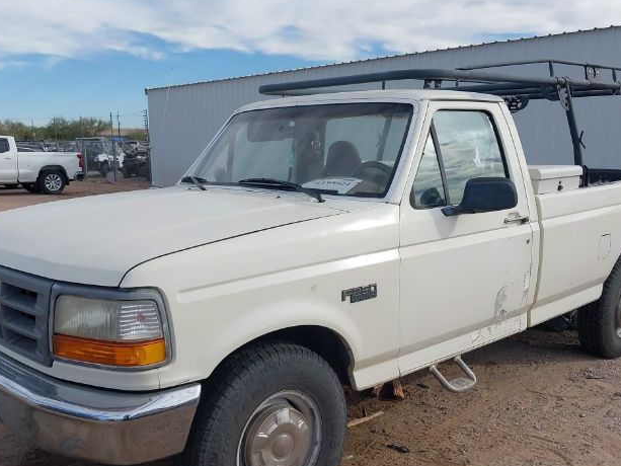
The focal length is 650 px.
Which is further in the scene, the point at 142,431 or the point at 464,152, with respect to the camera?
the point at 464,152

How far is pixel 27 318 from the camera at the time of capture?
2.73 m

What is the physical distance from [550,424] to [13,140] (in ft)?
66.8

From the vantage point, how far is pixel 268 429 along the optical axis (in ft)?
9.31

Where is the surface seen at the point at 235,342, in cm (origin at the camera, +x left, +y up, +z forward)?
(30, -44, 260)

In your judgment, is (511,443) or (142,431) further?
(511,443)

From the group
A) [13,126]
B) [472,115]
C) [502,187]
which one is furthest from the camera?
[13,126]

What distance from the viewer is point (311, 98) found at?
165 inches

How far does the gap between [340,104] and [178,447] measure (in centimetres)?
226

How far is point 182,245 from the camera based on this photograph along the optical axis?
2.60 metres

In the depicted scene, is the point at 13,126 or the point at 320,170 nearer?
the point at 320,170

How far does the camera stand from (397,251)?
324 centimetres

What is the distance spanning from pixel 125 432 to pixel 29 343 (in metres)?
0.67

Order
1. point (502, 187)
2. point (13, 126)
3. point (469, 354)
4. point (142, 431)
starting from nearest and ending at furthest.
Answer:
point (142, 431) → point (502, 187) → point (469, 354) → point (13, 126)

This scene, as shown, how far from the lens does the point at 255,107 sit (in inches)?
178

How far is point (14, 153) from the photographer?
66.7 feet

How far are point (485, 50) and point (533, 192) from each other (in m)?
10.3

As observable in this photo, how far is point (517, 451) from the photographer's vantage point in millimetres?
3758

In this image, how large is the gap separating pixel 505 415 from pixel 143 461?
2.65 meters

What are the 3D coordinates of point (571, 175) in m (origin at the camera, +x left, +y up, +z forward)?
(-1.87, 0.41, 4.70)

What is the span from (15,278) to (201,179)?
1746mm

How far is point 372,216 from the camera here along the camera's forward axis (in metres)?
3.18

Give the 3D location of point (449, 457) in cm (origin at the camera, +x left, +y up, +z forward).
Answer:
(-80, -128, 368)
